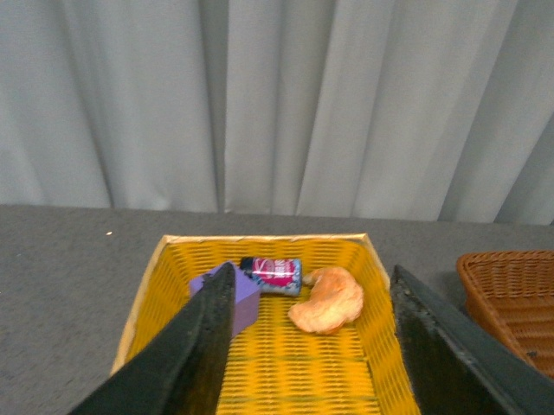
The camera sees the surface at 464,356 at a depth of 0.07m.
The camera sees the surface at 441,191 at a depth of 0.60m.
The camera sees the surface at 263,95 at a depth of 0.47m.
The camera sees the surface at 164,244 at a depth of 0.45m.
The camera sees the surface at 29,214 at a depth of 0.57m.
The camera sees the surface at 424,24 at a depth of 0.45m.
